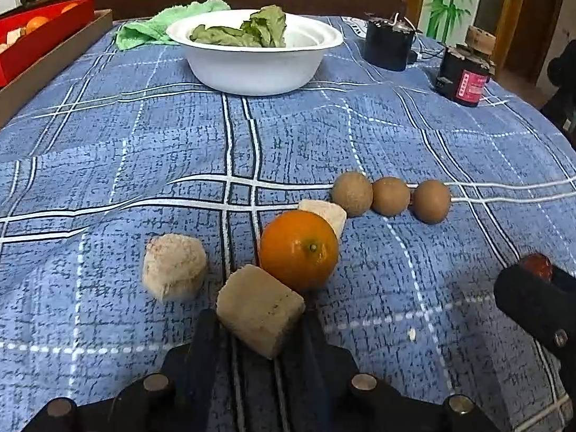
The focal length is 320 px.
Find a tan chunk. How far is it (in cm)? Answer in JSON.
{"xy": [259, 316], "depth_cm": 11.0}
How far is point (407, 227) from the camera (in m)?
0.164
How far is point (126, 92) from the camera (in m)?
0.258
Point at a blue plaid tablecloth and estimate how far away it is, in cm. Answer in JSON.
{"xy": [91, 180], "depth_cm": 18.1}
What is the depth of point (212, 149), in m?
0.194
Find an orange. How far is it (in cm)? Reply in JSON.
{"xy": [299, 248], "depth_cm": 12.3}
